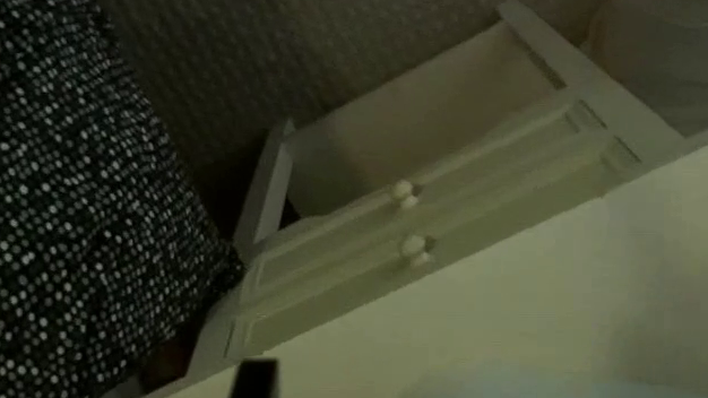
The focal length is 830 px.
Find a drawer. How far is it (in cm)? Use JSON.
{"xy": [532, 139], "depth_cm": 62.3}
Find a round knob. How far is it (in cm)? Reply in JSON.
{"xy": [406, 192], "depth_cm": 63.2}
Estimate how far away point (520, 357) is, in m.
0.49
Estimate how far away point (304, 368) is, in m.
0.50
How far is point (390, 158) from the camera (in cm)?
102.4
